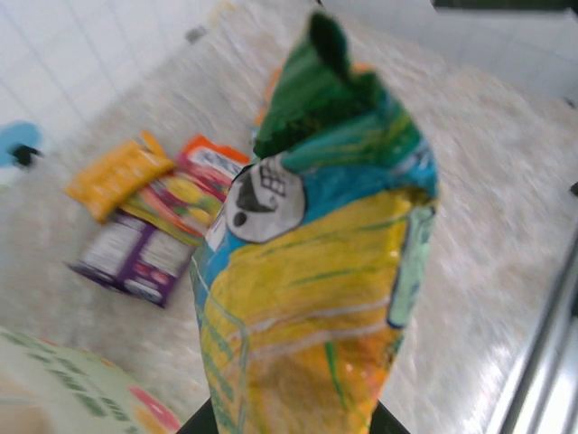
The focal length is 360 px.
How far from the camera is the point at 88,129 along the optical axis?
584 millimetres

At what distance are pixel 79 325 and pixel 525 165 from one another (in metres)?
0.648

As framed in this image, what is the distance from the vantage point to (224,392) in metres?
0.065

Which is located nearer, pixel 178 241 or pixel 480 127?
pixel 178 241

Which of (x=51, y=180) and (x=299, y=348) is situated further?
(x=51, y=180)

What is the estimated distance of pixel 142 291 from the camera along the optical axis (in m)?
0.423

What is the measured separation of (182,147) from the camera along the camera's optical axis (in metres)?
0.556

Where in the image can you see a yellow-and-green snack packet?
(316,272)

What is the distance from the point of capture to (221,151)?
0.534m

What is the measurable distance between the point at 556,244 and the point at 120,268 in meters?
0.557

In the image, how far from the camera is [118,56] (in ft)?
1.986

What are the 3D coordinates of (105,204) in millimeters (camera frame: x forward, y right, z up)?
(454, -236, 18)

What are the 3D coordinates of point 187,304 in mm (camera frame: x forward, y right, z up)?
(439, -125, -106)

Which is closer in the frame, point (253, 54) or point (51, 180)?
point (51, 180)

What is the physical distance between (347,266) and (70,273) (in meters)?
0.503

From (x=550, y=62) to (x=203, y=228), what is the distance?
643 millimetres

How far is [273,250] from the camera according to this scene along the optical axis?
69 mm

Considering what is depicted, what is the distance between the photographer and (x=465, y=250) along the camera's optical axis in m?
0.458
